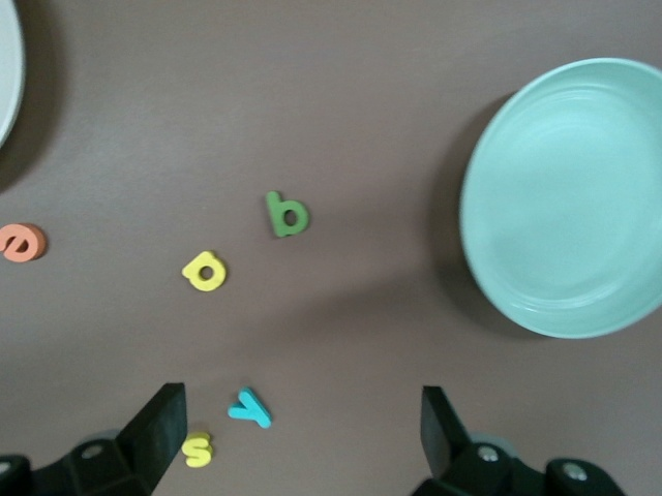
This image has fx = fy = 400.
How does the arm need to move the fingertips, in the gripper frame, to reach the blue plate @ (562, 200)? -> 18.6 centimeters right / 8.0 centimeters up / 14.7 centimeters forward
